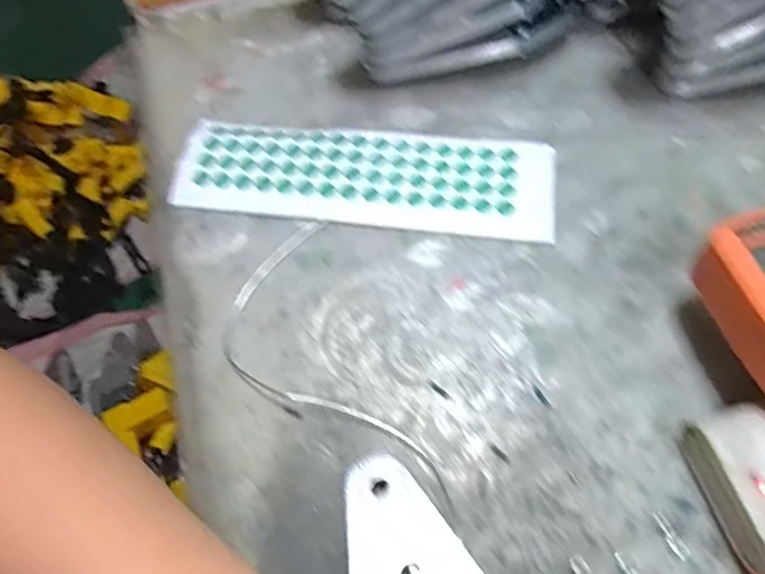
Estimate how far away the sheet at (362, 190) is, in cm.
34.7
